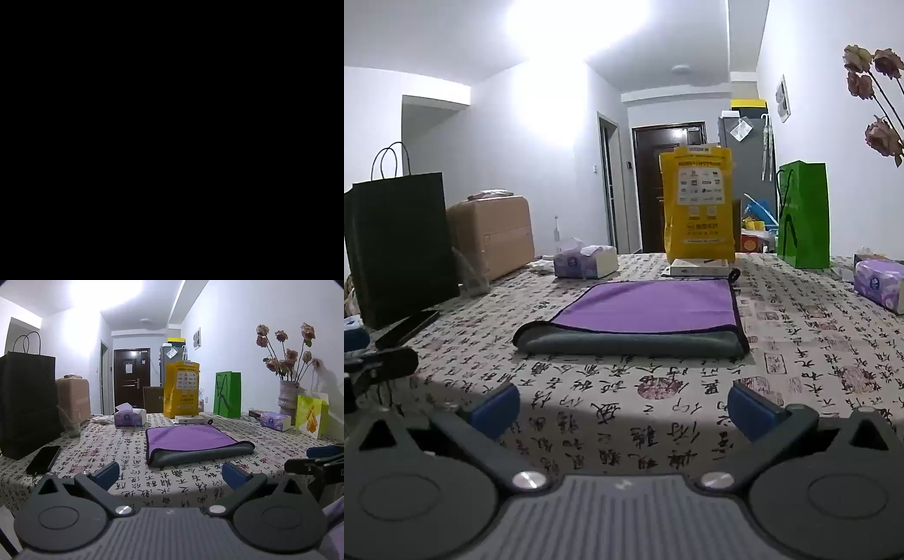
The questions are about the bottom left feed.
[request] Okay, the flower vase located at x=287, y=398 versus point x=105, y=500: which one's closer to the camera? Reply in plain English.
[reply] Point x=105, y=500 is closer.
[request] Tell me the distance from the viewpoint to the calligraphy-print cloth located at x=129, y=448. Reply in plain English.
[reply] 46.3 centimetres, roughly.
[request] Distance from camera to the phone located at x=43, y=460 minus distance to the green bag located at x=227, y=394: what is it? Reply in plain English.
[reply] -55.8 centimetres.
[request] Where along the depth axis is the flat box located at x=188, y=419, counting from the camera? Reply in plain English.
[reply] Its depth is about 75.4 centimetres.
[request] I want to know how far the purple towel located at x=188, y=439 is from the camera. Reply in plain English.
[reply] It's roughly 53.2 centimetres from the lens.
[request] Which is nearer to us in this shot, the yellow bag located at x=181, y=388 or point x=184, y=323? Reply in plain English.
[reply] The closer one is the yellow bag located at x=181, y=388.
